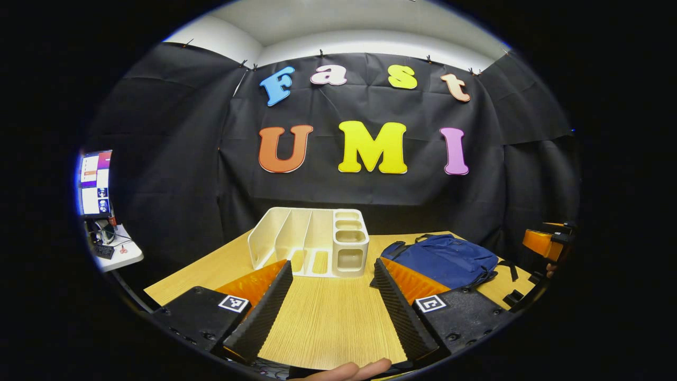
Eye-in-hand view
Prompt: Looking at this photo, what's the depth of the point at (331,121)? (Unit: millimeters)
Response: ~758 mm.

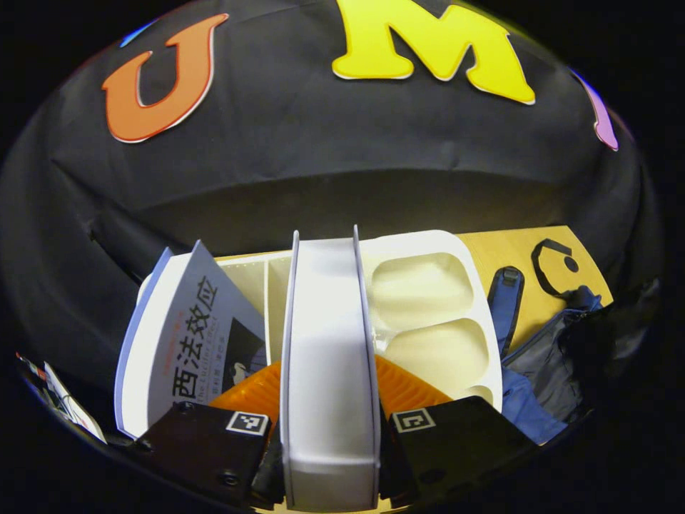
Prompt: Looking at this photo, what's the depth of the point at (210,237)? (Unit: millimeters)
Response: ~397 mm.

